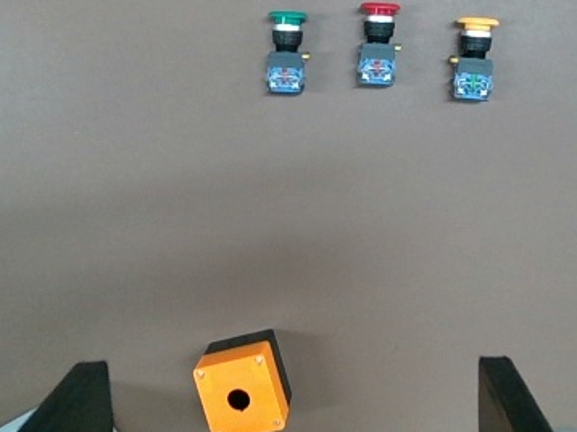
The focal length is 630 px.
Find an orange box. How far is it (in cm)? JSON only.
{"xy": [240, 381], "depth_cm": 59.1}
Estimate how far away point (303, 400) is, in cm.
65.5
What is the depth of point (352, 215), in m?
0.631
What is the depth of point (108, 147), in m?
0.637
